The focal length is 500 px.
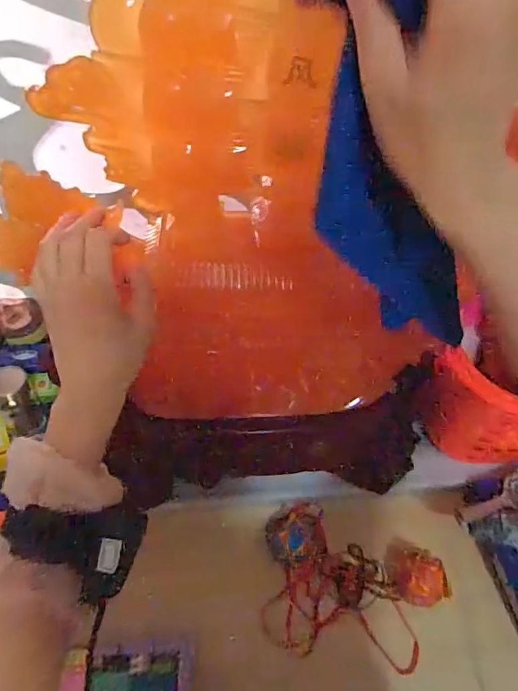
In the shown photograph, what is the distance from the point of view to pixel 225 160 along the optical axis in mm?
437

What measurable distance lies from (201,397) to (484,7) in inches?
21.62

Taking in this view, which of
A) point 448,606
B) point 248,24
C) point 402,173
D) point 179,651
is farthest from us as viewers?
point 448,606

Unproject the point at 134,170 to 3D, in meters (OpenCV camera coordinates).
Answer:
(-0.106, -0.149, 0.424)

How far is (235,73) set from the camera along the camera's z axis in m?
0.376

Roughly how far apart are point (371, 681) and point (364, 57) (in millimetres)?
689

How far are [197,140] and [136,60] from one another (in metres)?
0.076

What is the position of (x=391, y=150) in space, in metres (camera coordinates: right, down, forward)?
(0.068, -0.099, 0.254)

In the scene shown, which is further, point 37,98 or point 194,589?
point 194,589

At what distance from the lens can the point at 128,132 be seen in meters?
0.393

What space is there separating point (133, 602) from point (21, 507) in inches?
12.84

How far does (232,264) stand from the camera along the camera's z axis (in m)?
0.562

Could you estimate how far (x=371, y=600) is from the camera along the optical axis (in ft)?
2.202

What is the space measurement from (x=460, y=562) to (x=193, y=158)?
2.058 ft

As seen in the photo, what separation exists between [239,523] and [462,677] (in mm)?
338

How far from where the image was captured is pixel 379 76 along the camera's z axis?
0.230 m

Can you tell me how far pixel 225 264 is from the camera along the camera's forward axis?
565 mm

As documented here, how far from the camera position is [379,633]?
0.654 m

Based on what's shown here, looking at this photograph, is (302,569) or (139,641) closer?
(139,641)

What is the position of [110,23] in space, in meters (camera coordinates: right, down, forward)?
(-0.103, -0.224, 0.345)

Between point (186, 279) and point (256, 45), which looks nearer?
point (256, 45)

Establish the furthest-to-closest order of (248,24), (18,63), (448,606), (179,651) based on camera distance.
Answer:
(448,606) > (179,651) > (18,63) > (248,24)

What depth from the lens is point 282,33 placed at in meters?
0.356
